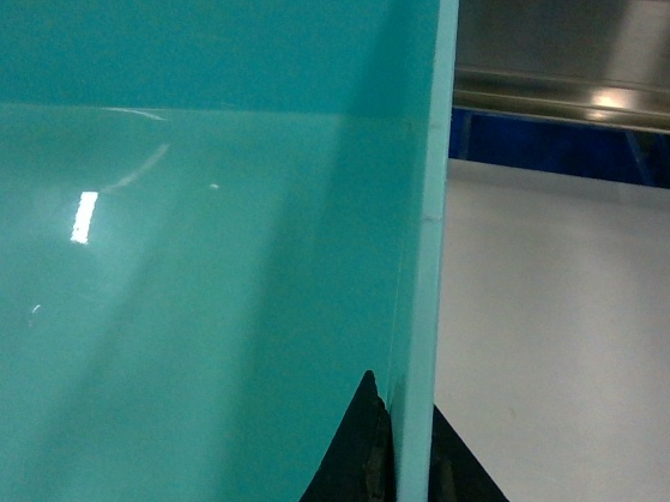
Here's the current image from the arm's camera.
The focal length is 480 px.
Point [146, 141] — depth? [centimetres] A rough figure will do.
approximately 22 cm
What is the distance between the camera and point [560, 224]? [centimetres] A rough figure will do.
approximately 43 cm
Find the real distance, not the image one, between point [44, 181] and point [146, 141]. [centimetres] A rough figure will do.
approximately 5 cm
distance from camera to point [610, 358]? [centimetres] A rough figure will do.
approximately 35 cm
From point [369, 394], how far is point [610, 358]? [centimetres] A rough figure will do.
approximately 34 cm
distance camera point [369, 394]
[centimetres] A rough figure will do.
approximately 8 cm
Distance of point [278, 349] from camera < 12 cm? Write 1 for yes and 0 for no.
0
which is deeper point [40, 401] or point [44, 181]
point [44, 181]
